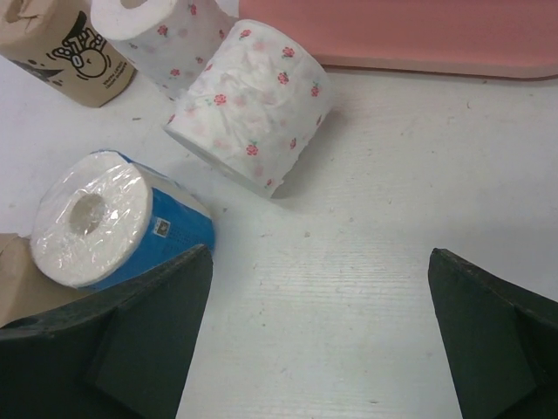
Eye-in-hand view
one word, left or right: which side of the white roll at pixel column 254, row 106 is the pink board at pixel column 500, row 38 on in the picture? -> Right
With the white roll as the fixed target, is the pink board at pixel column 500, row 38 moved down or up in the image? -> Down
